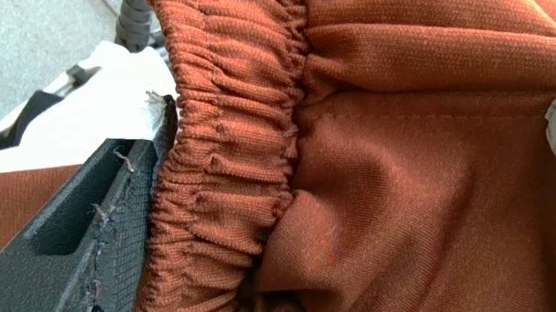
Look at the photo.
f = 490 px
The point at 287,43: more than 20 cm from the lens or not?
no

The point at 314,22: more than 20 cm from the lens or not?
no

The point at 387,120: more than 6.2 cm from the lens or not?
yes

The point at 391,126: more than 20 cm from the lens or not?
no

The point at 104,14: more than 100 cm from the lens or not?
no

The point at 77,5: more than 20 cm from the lens or not?
yes

Estimate the distance from the camera to the point at 321,28. In centimeters, please.
~9.0 cm

